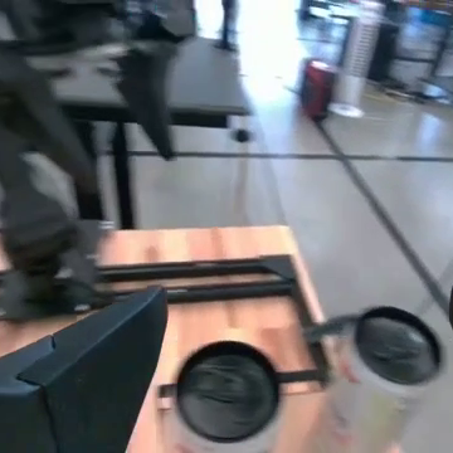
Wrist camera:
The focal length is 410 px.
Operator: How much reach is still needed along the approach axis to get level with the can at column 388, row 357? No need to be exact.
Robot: 9 cm forward.
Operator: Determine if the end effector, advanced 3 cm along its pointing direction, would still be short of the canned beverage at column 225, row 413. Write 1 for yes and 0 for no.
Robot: 1
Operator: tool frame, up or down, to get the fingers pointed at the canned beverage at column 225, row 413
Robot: You'd move down.
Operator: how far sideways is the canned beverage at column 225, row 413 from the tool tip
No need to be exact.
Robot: Should be 3 cm to the left.
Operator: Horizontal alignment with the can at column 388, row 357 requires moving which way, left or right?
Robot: Pretty sure it's right.
